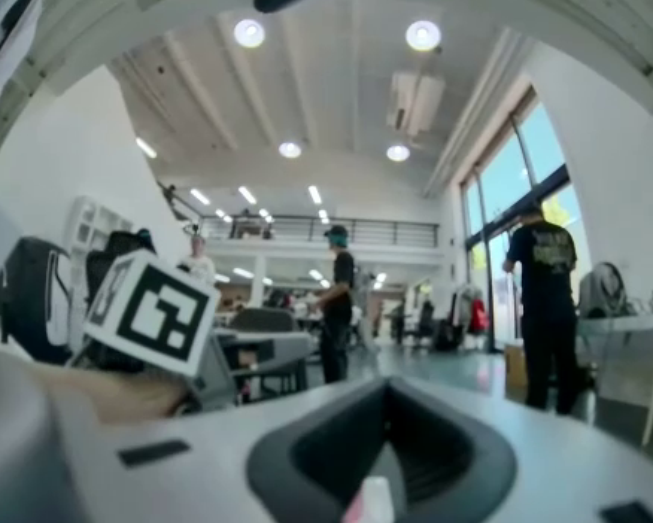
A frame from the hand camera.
Operator: The surface at x=309, y=286 — depth? A rough figure will do.
Robot: 7.4 meters
Operator: The surface at x=340, y=184 — depth? A rough figure will do.
Robot: 6.5 meters
Operator: The surface at x=504, y=383 — depth? A rough figure will do.
Robot: 1.8 meters
Operator: The surface at x=500, y=349 — depth? A rough figure will do.
Robot: 3.1 meters
Operator: The surface at x=409, y=270 — depth? A rough figure will do.
Robot: 6.3 meters
Operator: The surface at x=273, y=225 — depth? A rough figure will do.
Robot: 7.1 meters
Operator: Give an estimate of the distance between the surface at x=273, y=225 and the surface at x=409, y=270. A rough figure will do.
Robot: 4.4 meters
Operator: Could you estimate how far the surface at x=535, y=359 is from the camera? A rough figure will do.
Robot: 0.9 meters
